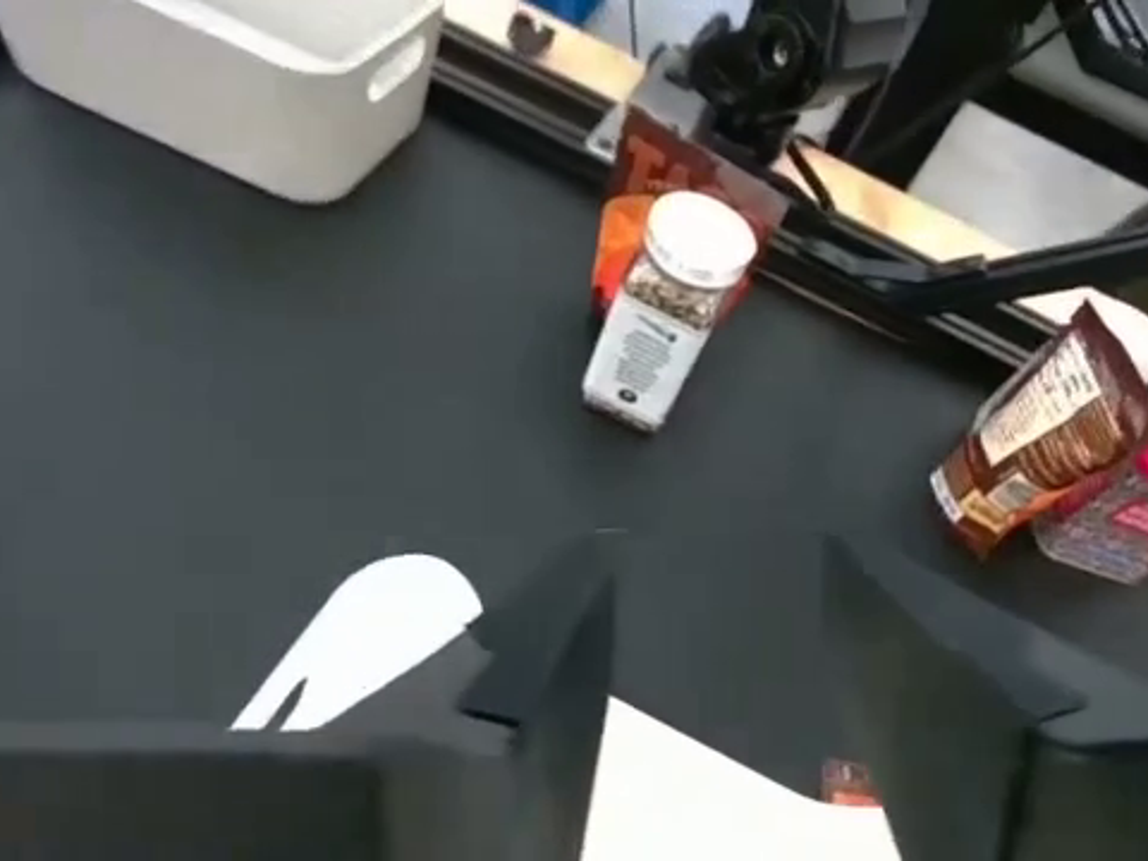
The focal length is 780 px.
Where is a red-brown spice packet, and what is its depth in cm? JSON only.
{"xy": [1067, 422], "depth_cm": 34.6}
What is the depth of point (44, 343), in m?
0.311
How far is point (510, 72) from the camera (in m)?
0.499
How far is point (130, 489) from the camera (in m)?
0.287
